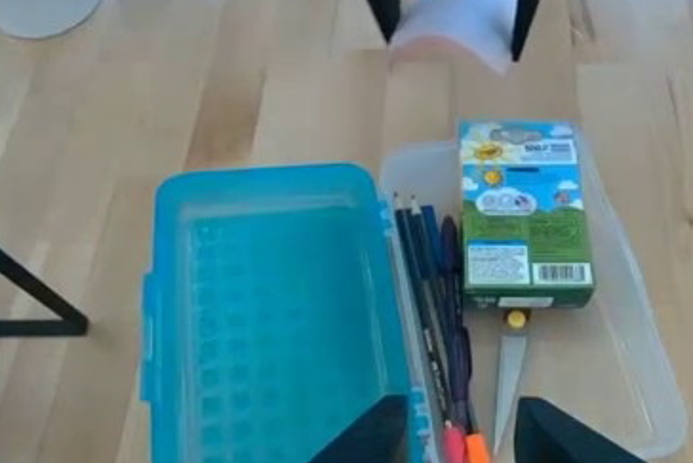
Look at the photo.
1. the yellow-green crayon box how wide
Maybe 0.070 m.
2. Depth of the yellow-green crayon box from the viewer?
Approximately 0.364 m.
